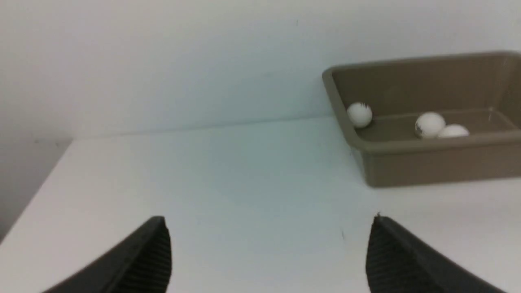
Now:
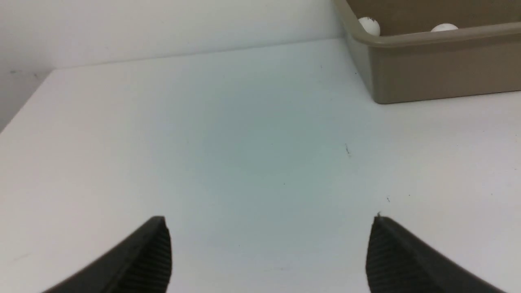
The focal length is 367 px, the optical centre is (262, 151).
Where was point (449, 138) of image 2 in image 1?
[433, 230]
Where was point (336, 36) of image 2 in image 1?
[331, 114]
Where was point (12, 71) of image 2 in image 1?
[35, 140]
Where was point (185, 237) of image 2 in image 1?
out of view
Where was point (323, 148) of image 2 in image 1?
[321, 236]
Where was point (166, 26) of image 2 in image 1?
[179, 104]
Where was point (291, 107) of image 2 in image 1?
[292, 189]
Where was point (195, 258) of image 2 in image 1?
out of view
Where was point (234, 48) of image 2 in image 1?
[240, 122]
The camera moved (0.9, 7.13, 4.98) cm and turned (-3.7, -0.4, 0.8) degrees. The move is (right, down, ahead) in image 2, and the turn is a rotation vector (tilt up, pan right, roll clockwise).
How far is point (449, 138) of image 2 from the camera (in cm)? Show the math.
Match in image 1: (433, 230)
Lens distortion: small
Without the rotation = (433, 230) rotated by (3.7, 0.4, -0.8) degrees = (435, 203)
Disparity in y = 203 - 138 = 65 px
Pixels from centre = 203 - 151 = 52 px
Depth = (focal length * move down - pixels from centre * move ahead) / disparity = (367 * 7.13 - 52 * 4.98) / 65 = (2616.71 - 258.96) / 65 = 2357.75 / 65 = 36.3 cm
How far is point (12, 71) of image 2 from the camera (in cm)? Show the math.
Match in image 1: (35, 140)
Lens distortion: small
Without the rotation = (35, 140) rotated by (3.7, 0.4, -0.8) degrees = (37, 119)
Disparity in y = 119 - 71 = 48 px
Pixels from centre = 119 - 151 = -32 px
Depth = (focal length * move down - pixels from centre * move ahead) / disparity = (367 * 7.13 - (-32) * 4.98) / 48 = (2616.71 - (-159.36)) / 48 = 2776.07 / 48 = 57.8 cm
